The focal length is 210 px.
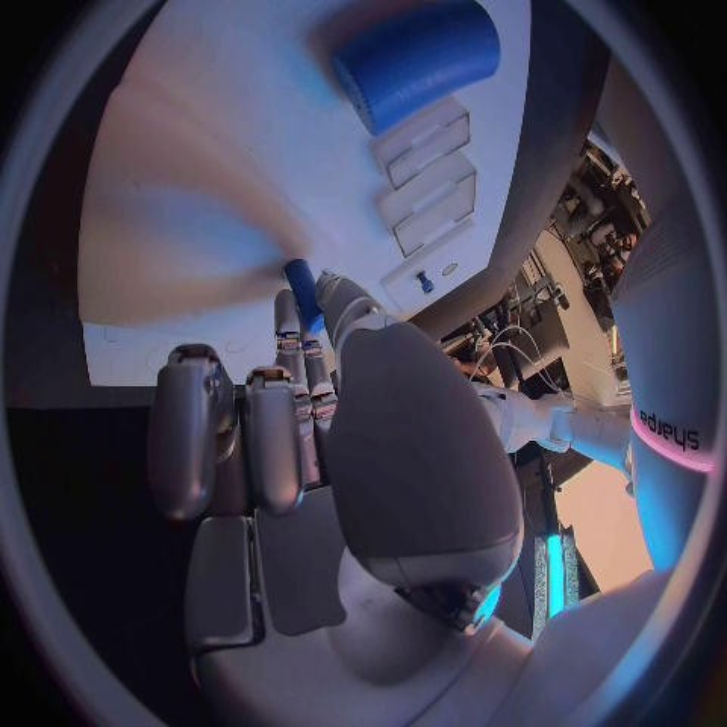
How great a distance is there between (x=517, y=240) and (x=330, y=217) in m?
0.328

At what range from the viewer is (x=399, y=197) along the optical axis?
0.352ft

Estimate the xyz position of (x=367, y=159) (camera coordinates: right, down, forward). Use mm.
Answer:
(5, -91, 92)

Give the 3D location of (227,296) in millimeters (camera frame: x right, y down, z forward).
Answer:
(-97, -40, 129)

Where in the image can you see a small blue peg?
(302,290)

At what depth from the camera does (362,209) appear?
0.399 feet

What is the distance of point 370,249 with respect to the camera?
15.9cm

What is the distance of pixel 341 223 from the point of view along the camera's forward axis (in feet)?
0.410

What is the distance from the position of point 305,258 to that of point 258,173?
65mm

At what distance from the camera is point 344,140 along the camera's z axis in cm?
7.8

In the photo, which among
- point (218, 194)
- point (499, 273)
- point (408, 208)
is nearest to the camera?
point (218, 194)

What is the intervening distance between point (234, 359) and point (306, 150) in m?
0.190

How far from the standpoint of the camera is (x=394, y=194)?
10.6cm

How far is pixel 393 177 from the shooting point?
9.5 cm

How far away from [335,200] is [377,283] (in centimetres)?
10.7

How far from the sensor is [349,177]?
0.323ft

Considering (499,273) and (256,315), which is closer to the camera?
(256,315)

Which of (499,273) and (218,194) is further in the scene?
(499,273)
